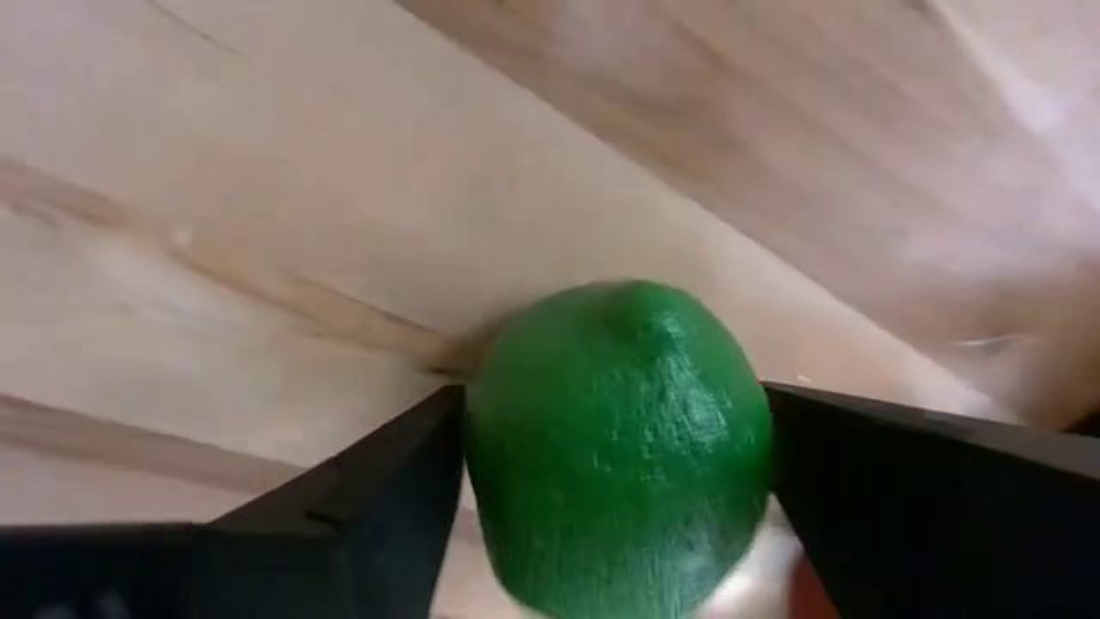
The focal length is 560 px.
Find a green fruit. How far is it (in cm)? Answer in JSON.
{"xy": [621, 420], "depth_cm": 7.8}
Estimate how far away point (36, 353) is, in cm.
8.9
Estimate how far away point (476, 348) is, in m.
0.105
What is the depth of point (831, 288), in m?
0.114
